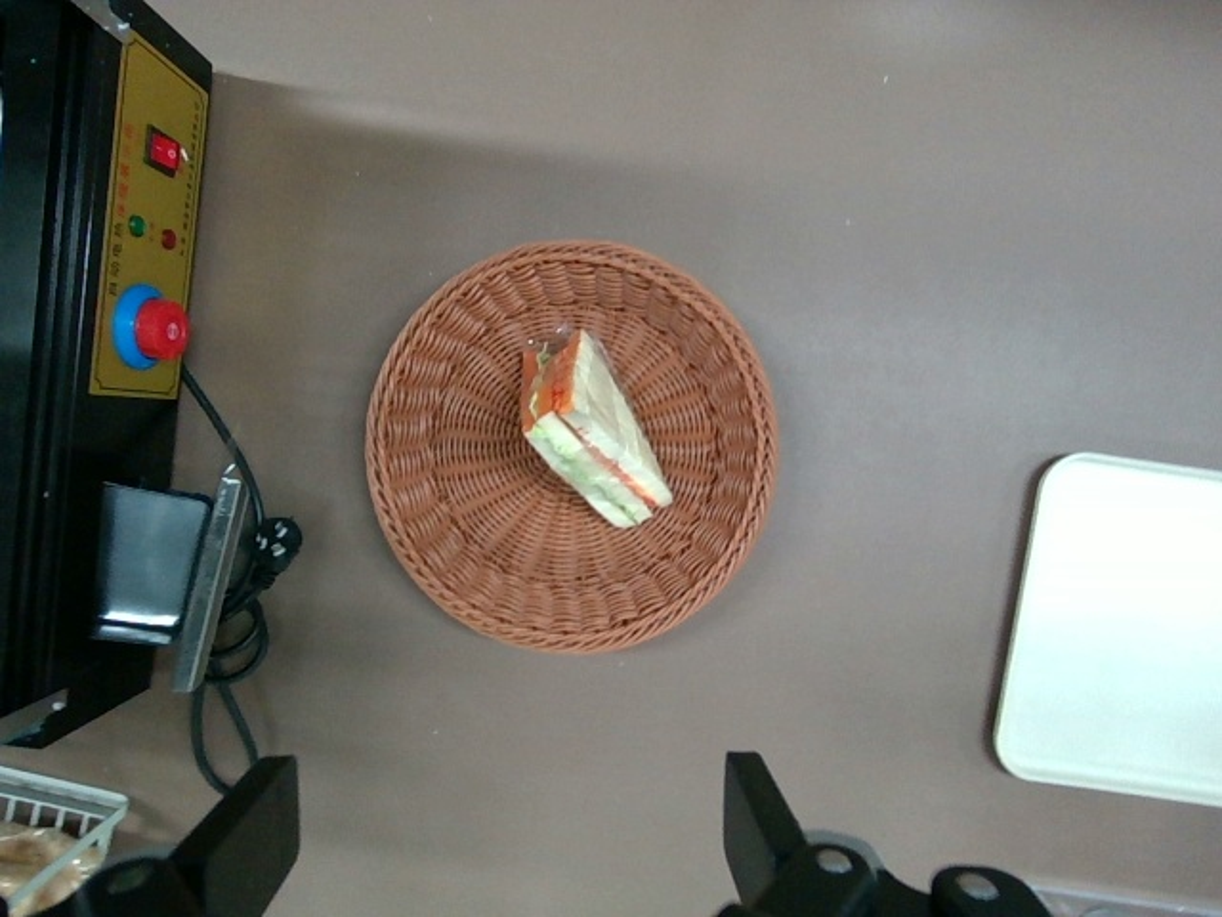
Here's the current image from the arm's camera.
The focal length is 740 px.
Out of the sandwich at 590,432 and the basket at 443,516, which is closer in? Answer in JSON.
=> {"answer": "sandwich"}
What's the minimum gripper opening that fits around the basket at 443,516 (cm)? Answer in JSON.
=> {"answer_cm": 29.4}
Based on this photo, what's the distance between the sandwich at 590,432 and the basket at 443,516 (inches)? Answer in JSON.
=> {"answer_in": 6.5}
